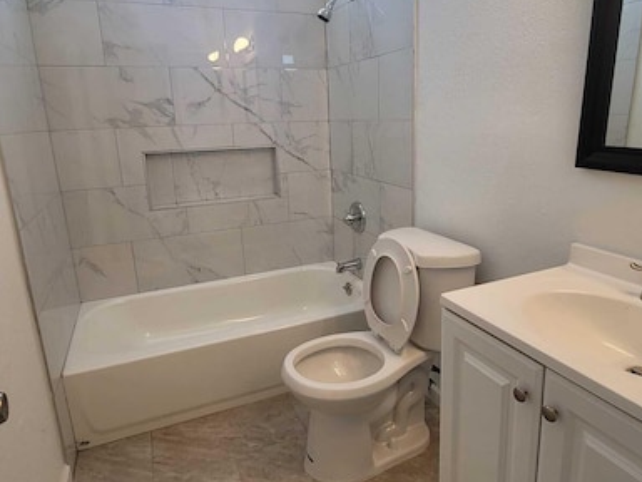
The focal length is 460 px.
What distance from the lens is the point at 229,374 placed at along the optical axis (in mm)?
2183

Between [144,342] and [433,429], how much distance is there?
159 cm

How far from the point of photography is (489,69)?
4.98 ft

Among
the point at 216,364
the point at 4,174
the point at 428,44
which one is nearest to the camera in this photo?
the point at 4,174

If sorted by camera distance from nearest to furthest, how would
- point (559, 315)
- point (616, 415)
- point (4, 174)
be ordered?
point (616, 415), point (559, 315), point (4, 174)

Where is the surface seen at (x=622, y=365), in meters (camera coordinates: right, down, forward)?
(0.70, 0.29, 1.06)

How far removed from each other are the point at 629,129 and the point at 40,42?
98.6 inches

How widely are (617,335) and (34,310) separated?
5.97ft

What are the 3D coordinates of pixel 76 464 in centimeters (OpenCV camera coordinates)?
(-99, 90, 195)

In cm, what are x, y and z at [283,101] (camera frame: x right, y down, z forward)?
(-22, -84, 271)

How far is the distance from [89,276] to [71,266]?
0.49 ft

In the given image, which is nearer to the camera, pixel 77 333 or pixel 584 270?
pixel 584 270

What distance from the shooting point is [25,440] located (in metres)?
1.42

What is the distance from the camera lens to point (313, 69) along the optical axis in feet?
8.96

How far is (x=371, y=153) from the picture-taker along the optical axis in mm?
2345

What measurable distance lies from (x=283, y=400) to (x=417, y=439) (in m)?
0.69

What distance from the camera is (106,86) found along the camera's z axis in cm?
236

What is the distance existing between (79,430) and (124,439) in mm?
188

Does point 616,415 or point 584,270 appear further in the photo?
point 584,270

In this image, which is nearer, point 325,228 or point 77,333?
point 77,333

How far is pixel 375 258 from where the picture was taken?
1834mm

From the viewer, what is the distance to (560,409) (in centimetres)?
88

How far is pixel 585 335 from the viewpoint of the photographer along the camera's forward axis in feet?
3.74
